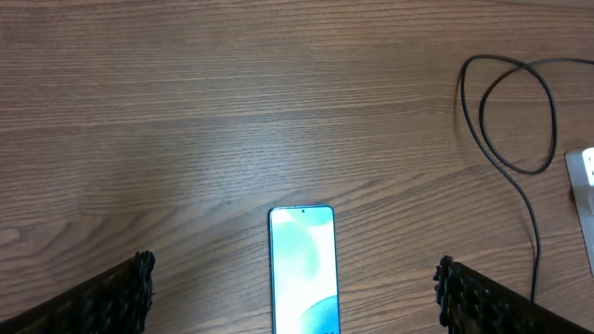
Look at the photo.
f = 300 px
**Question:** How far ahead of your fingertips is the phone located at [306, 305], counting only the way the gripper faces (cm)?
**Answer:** ~15.7 centimeters

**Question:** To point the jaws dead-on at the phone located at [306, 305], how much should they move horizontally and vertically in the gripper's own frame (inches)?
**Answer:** 0.4 inches right, then 8.1 inches down

